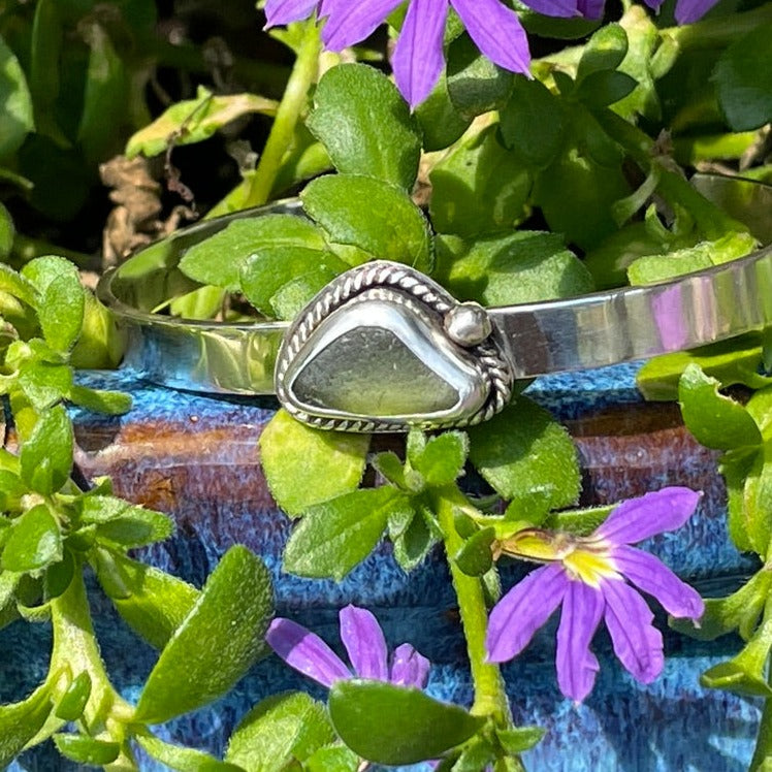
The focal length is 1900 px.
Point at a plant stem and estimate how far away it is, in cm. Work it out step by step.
Pixel: (472, 613)
Opposite edges: (445, 487), (496, 720)
Size in the image = sqrt((496 - 445)^2 + (720 - 487)^2) = 239 px
True size: about 2.1 cm
Distance from the camera = focal length * true size / size in the image = 1900 * 2.1 / 239 = 16.7 cm
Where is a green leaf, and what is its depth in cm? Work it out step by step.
Pixel: (212, 641)
Opposite edges: (156, 721), (263, 565)
Size in the image = sqrt((263 - 156)^2 + (721 - 565)^2) = 189 px
True size: about 1.6 cm
Distance from the camera = focal length * true size / size in the image = 1900 * 1.6 / 189 = 16.1 cm
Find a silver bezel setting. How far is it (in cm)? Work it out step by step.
Pixel: (412, 295)
Opposite edges: (288, 330), (509, 365)
Size in the image = sqrt((509 - 288)^2 + (365 - 330)^2) = 224 px
True size: about 2.0 cm
Distance from the camera = focal length * true size / size in the image = 1900 * 2.0 / 224 = 17.0 cm
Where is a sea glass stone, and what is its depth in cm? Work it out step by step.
Pixel: (384, 366)
Opposite edges: (295, 358), (485, 381)
Size in the image = sqrt((485 - 295)^2 + (381 - 358)^2) = 191 px
True size: about 1.7 cm
Distance from the camera = focal length * true size / size in the image = 1900 * 1.7 / 191 = 16.9 cm
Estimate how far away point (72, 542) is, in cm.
16.9
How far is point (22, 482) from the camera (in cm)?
16.9
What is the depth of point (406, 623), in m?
0.186
